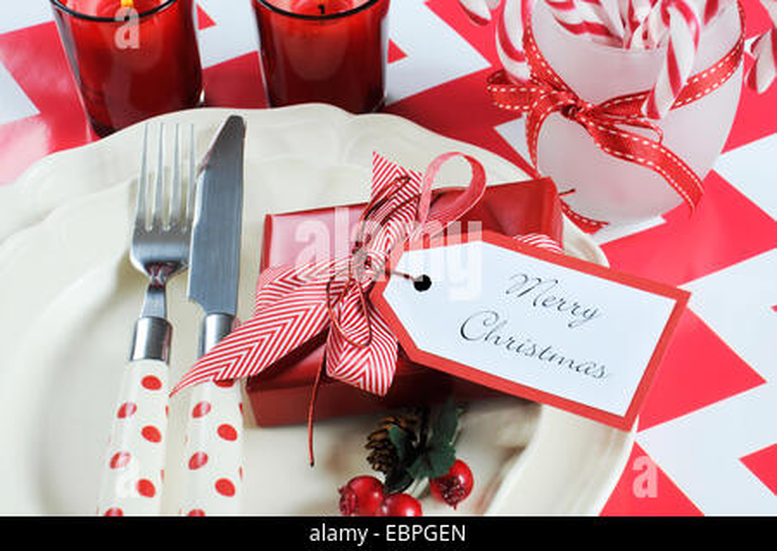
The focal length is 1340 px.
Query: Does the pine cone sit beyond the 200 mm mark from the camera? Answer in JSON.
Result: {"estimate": true}
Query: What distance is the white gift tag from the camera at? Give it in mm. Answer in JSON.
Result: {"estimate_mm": 531}
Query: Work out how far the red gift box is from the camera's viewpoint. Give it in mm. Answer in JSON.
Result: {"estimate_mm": 554}
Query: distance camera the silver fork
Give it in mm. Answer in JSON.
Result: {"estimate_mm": 572}
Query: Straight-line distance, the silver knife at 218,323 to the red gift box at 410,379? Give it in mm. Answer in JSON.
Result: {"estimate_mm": 91}
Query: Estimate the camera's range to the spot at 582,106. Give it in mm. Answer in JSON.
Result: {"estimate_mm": 586}
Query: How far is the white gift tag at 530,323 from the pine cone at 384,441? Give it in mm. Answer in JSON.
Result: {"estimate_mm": 80}
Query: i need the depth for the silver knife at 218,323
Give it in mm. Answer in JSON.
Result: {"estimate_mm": 584}
